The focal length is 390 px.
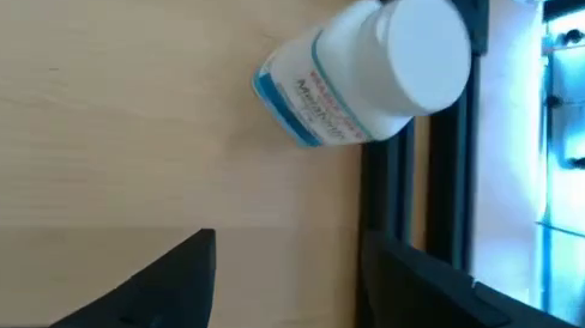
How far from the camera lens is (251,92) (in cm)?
19.1

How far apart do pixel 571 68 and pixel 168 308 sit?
99.32 inches

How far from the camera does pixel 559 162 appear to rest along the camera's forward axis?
6.713 ft

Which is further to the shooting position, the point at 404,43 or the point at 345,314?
the point at 345,314

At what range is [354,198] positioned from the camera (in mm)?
227

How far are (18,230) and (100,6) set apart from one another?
0.094m

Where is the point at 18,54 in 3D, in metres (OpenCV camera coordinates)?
(-0.102, -0.041, 0.139)

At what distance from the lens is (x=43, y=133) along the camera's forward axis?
0.143 m

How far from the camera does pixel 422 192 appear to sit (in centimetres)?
25.3

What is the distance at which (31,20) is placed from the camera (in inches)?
5.56

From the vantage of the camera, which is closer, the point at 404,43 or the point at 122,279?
the point at 404,43

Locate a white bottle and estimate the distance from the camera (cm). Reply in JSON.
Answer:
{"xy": [368, 71], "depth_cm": 13.2}

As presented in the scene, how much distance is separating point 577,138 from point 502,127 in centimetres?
226.6

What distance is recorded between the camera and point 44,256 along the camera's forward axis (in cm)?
14.2

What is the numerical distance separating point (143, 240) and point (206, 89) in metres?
0.073

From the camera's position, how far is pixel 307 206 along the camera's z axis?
210 millimetres

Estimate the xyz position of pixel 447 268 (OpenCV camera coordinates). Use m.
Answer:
(0.030, 0.021, 0.078)

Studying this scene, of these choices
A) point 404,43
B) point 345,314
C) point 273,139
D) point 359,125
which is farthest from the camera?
point 345,314
